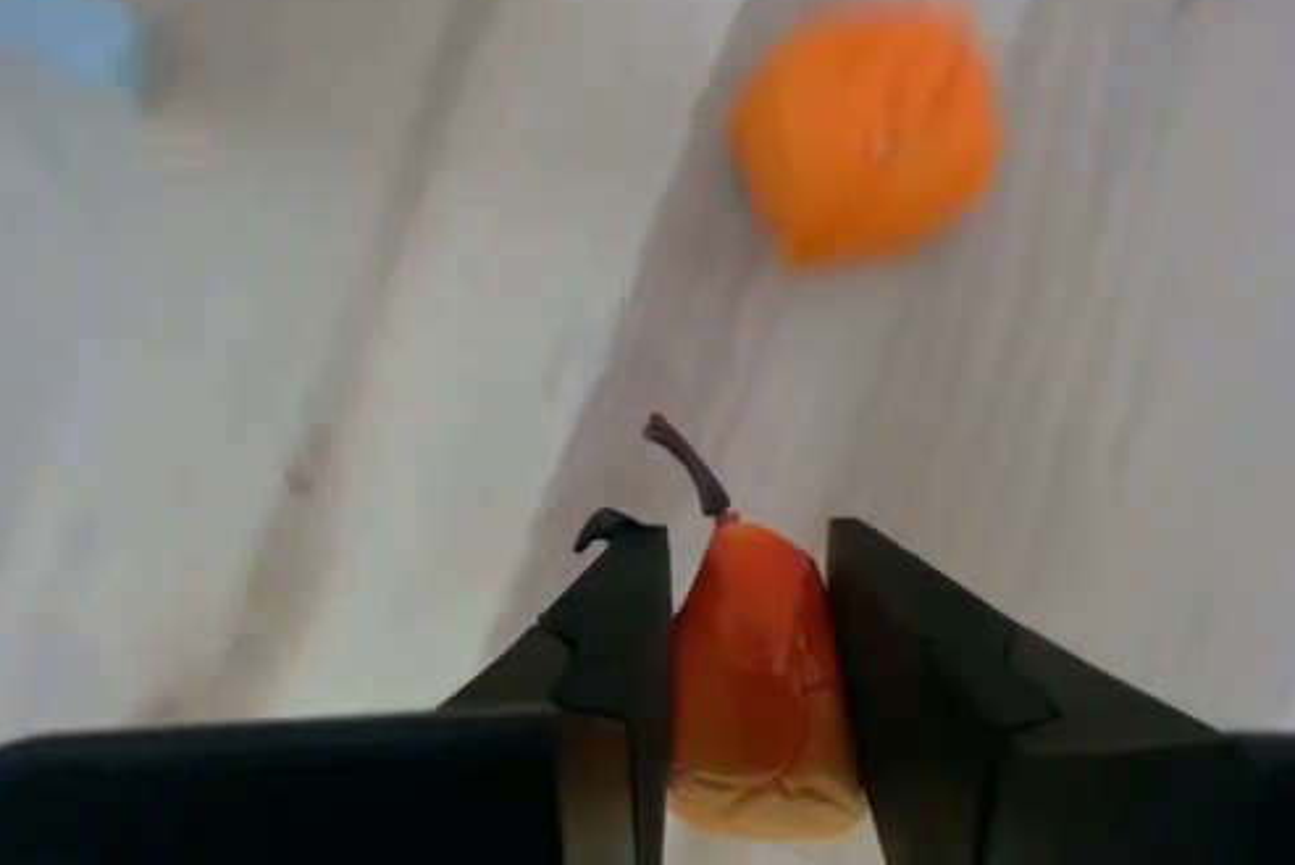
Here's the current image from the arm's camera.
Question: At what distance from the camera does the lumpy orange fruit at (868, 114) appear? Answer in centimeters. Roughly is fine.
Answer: Around 13 cm.

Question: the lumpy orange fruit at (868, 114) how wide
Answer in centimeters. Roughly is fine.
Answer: About 4 cm, judging by the image.

